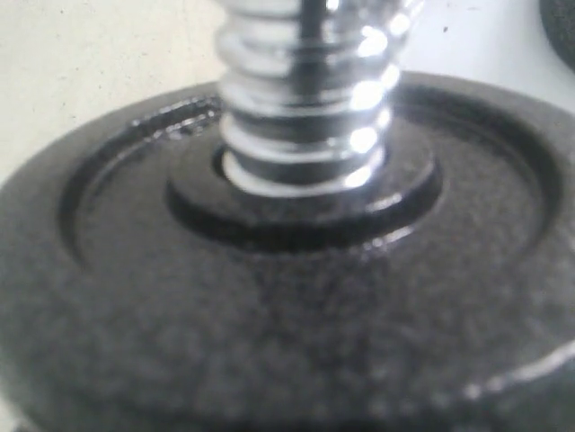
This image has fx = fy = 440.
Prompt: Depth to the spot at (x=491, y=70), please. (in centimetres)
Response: 23.2 cm

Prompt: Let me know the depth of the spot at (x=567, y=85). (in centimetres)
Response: 22.6 cm

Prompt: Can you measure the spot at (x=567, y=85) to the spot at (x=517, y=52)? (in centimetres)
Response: 2.9 cm

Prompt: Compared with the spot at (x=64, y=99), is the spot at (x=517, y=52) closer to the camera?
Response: yep

